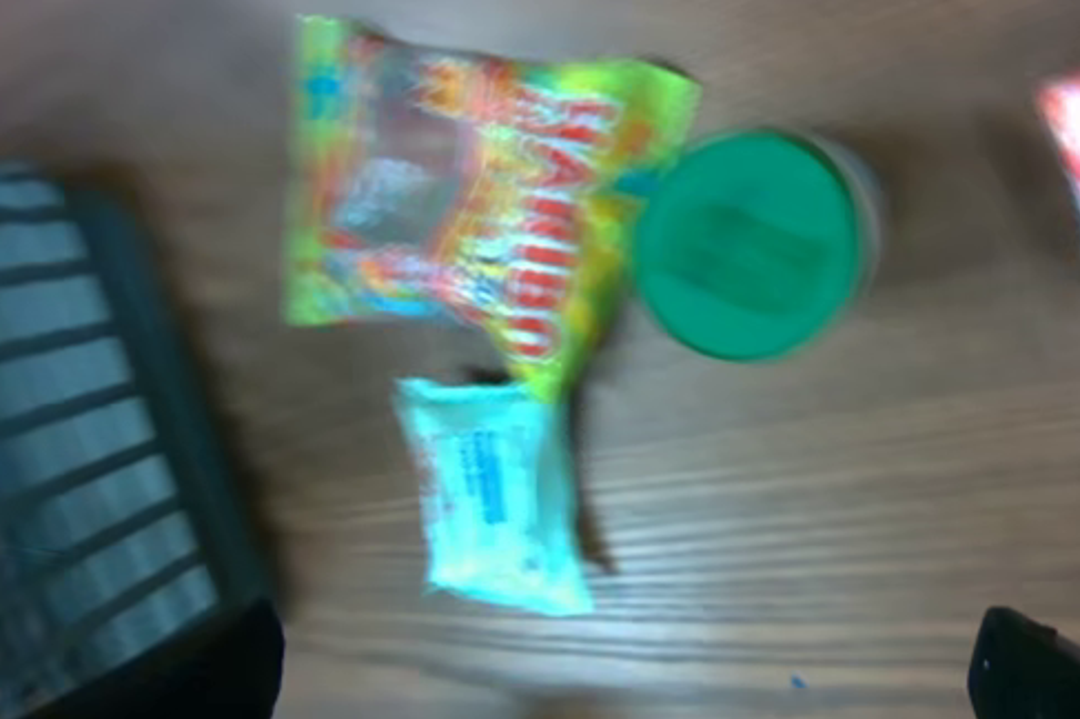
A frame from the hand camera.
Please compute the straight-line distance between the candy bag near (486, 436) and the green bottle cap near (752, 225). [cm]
16.7 cm or so.

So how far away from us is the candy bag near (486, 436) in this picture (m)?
The candy bag near (486, 436) sits about 0.318 m away.

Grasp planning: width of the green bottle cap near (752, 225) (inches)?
Something like 2.4 in.

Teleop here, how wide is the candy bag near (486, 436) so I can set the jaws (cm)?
Somewhere near 7.1 cm.

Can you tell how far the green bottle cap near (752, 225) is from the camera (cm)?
Depth: 20.1 cm.

